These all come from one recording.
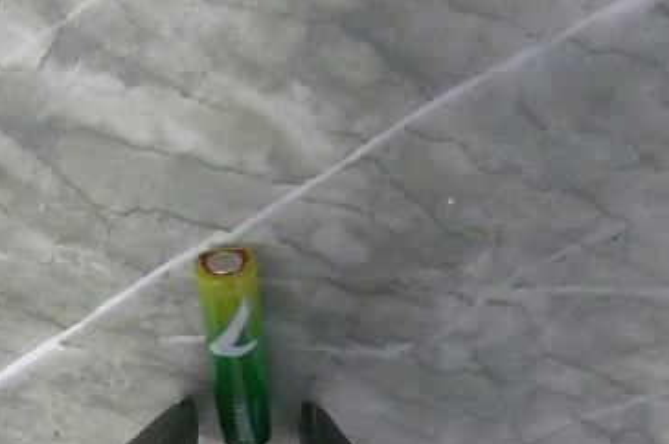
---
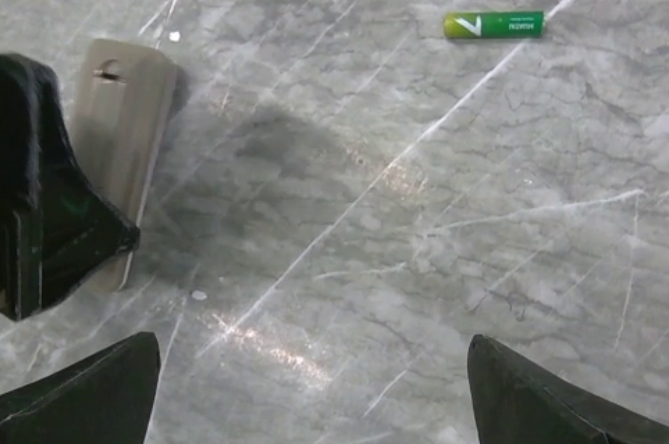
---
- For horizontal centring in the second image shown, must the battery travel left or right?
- left
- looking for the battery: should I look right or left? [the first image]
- left
